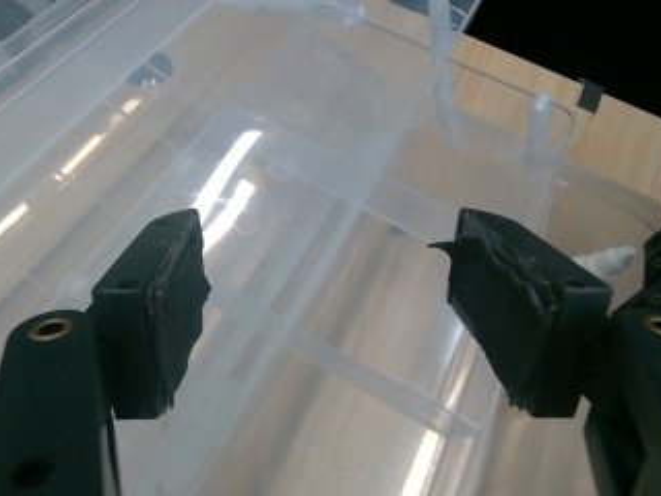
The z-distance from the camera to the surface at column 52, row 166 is 0.348 metres.
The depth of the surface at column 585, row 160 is 0.451 metres.
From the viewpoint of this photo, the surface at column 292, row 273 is 0.338 metres away.
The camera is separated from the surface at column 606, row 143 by 0.467 metres.
